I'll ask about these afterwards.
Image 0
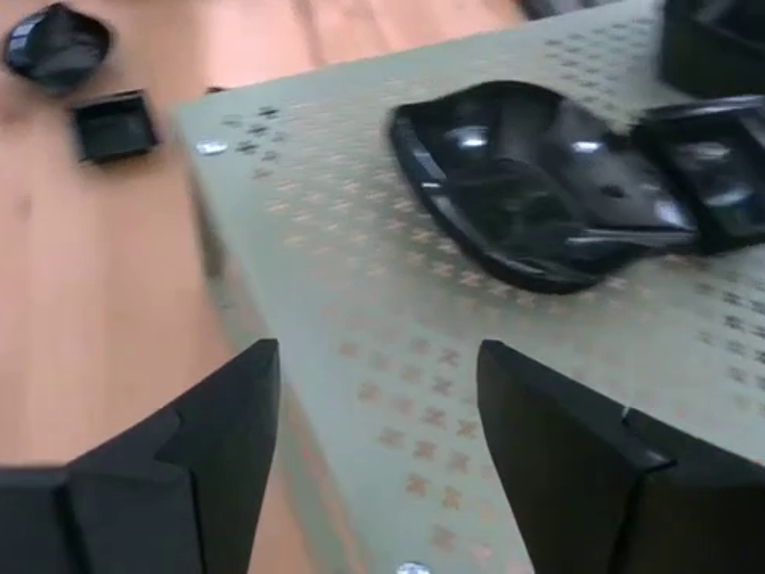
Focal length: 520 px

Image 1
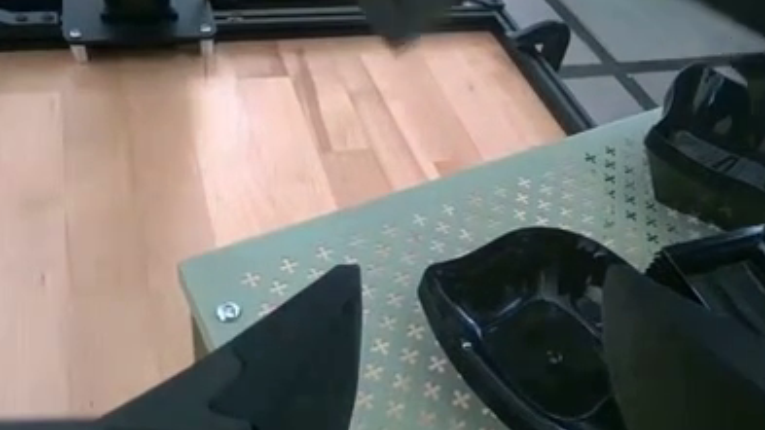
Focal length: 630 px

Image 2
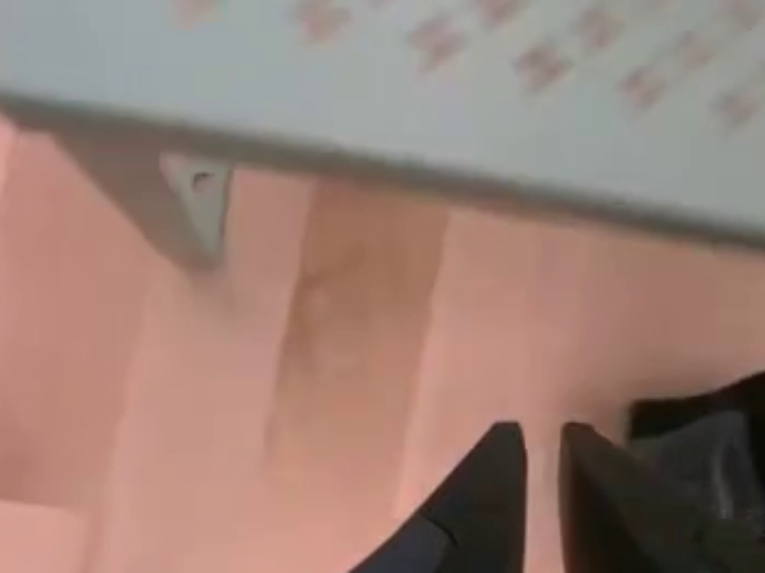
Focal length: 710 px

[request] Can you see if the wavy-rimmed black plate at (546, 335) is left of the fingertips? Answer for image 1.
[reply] No
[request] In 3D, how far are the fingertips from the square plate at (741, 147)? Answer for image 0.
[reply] 21.9 centimetres
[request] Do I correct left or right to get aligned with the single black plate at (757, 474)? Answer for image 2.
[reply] Right
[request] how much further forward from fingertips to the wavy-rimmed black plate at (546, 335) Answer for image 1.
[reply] 11.2 centimetres
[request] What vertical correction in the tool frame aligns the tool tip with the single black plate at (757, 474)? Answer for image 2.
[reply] Down 8.6 centimetres
